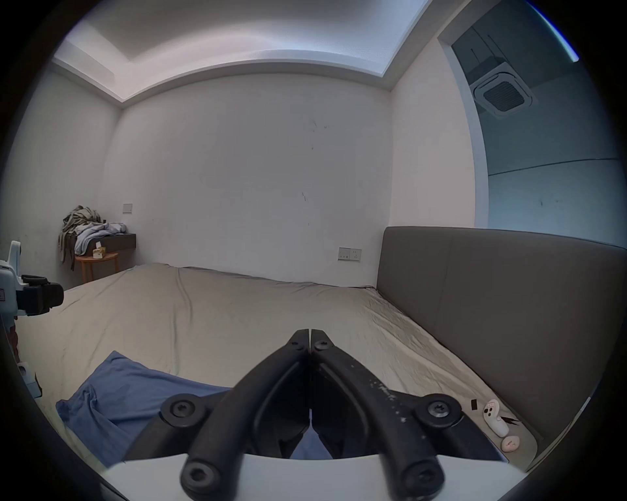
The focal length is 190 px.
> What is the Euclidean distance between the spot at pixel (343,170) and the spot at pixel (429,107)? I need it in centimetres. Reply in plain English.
The segment joining the spot at pixel (343,170) and the spot at pixel (429,107) has a length of 79 centimetres.
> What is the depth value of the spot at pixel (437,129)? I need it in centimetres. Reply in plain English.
Looking through the camera, the spot at pixel (437,129) is about 75 centimetres away.
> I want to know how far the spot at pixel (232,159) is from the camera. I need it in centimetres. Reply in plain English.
The distance from the camera to the spot at pixel (232,159) is 125 centimetres.
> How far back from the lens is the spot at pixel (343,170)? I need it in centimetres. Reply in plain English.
From the viewpoint of this photo, the spot at pixel (343,170) is 132 centimetres away.
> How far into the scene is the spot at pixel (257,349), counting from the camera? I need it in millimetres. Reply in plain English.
From the viewpoint of this photo, the spot at pixel (257,349) is 559 millimetres away.
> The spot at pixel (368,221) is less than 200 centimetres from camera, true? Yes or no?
yes
